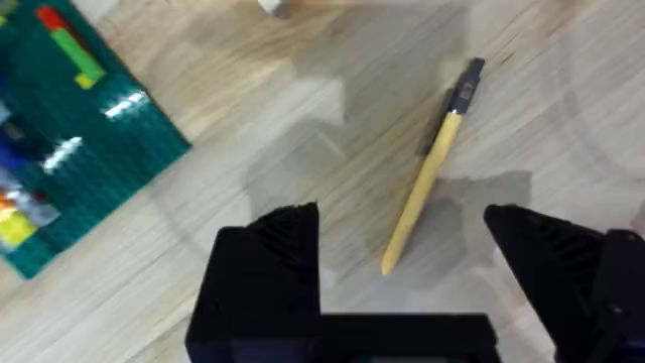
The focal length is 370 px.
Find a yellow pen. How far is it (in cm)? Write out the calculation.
Pixel: (462, 94)
Edges: (386, 274), (477, 59)
Size in pixels = sqrt((477 - 386)^2 + (274 - 59)^2) = 233 px
Actual size ≈ 14.4 cm
Distance from the camera = focal length * actual size / size in pixels = 370 * 14.4 / 233 = 22.9 cm
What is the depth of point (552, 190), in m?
0.24
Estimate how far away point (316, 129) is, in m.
0.23
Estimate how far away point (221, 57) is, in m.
0.23
